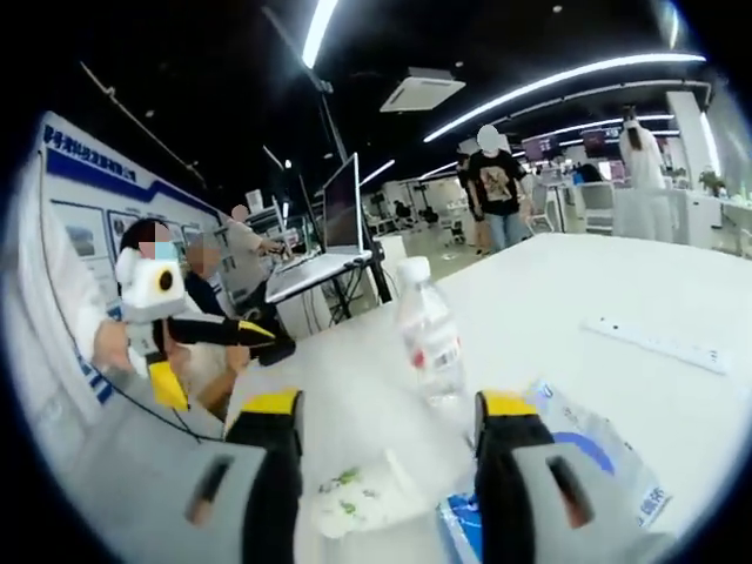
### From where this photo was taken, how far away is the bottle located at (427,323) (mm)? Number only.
233

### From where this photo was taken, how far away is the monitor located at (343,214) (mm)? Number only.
636

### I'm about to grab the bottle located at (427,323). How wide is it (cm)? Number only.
5.4

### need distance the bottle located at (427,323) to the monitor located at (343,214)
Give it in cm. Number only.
48.9

